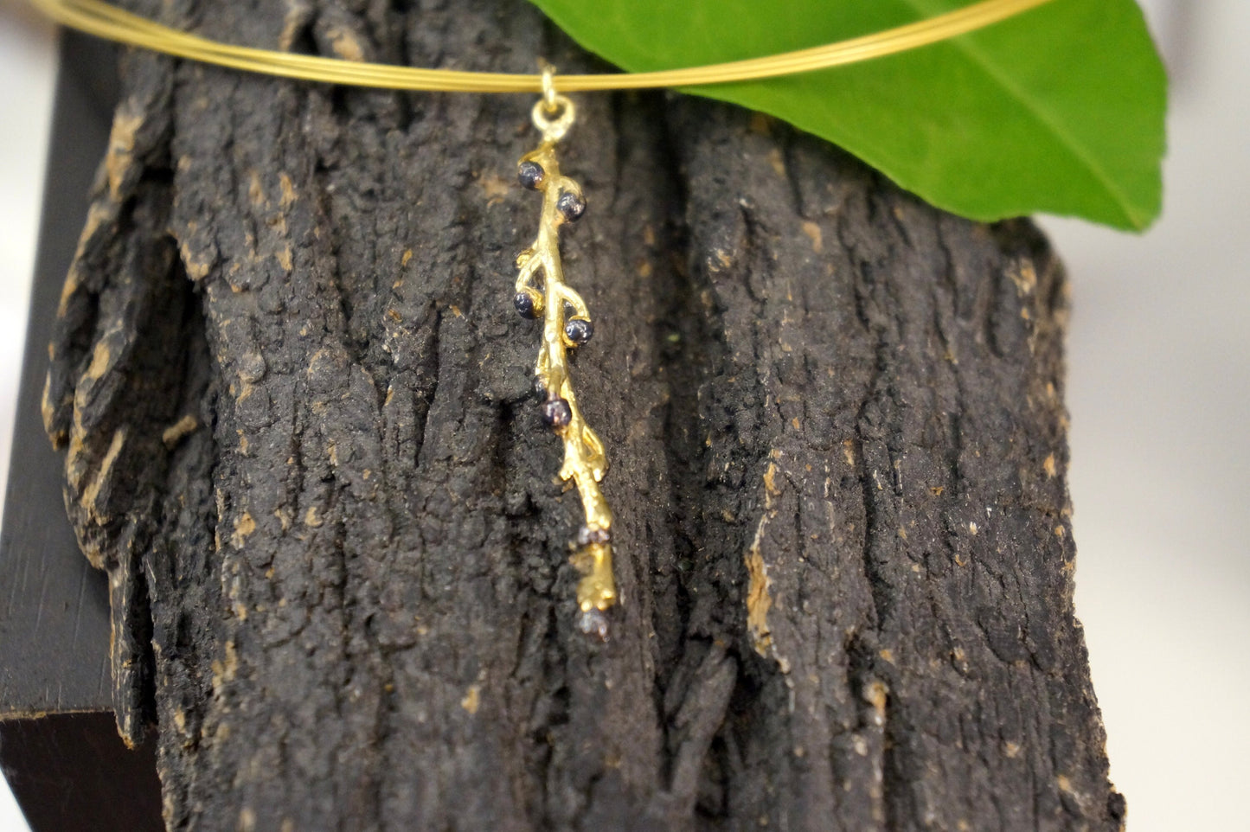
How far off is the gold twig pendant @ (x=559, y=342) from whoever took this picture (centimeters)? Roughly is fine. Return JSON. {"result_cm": 10}
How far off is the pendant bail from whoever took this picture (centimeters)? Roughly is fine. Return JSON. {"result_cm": 12}
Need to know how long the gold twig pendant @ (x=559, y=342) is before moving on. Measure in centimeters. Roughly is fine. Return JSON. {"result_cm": 5}
